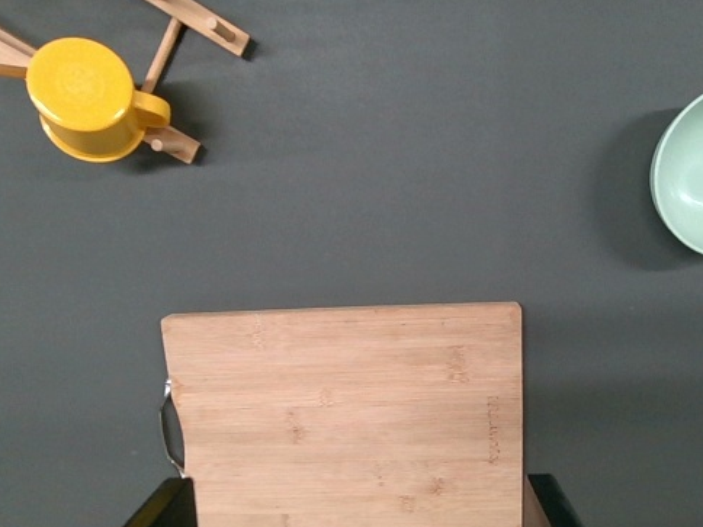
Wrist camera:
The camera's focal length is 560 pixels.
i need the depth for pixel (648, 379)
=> 488 millimeters
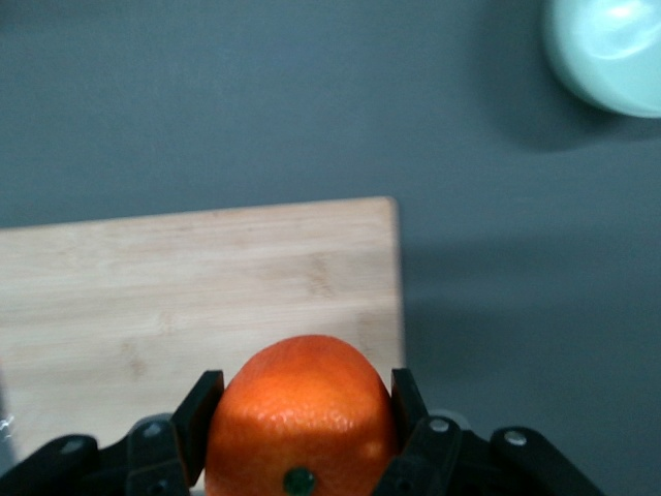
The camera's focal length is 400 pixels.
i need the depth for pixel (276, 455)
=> 115 millimeters
